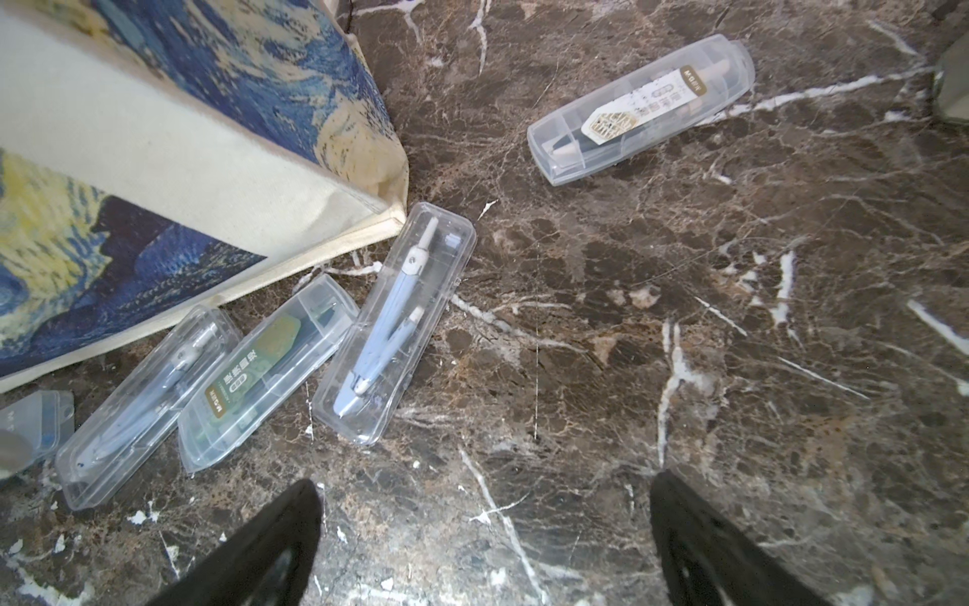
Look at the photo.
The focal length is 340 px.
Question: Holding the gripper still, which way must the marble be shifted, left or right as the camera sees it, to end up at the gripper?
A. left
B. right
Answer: A

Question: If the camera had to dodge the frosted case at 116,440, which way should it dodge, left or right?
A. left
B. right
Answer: B

